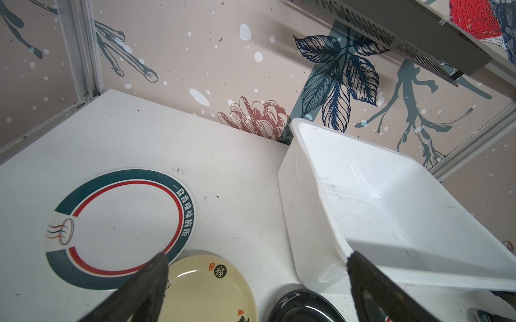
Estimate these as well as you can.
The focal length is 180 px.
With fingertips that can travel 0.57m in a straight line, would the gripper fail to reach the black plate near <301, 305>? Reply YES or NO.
NO
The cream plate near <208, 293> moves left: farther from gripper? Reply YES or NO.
YES
